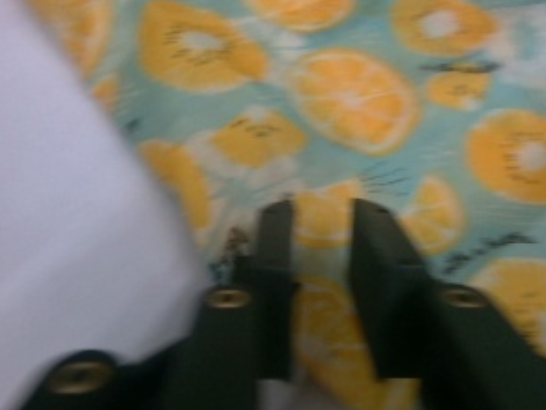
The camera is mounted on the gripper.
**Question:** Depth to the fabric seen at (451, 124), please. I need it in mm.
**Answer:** The camera is separated from the fabric seen at (451, 124) by 145 millimeters.

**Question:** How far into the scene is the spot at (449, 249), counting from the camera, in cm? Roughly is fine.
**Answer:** The spot at (449, 249) appears at a camera distance of 11 centimeters.

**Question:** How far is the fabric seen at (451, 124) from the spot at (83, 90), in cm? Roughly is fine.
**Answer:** In the real scene, the fabric seen at (451, 124) and the spot at (83, 90) are separated by 13 centimeters, point to point.

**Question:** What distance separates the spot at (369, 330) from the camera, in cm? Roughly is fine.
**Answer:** Seen from the camera, the spot at (369, 330) lies at a depth of 8 centimeters.

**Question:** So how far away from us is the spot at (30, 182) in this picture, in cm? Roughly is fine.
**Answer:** The camera is separated from the spot at (30, 182) by 13 centimeters.

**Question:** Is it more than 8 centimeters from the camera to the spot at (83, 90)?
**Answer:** yep

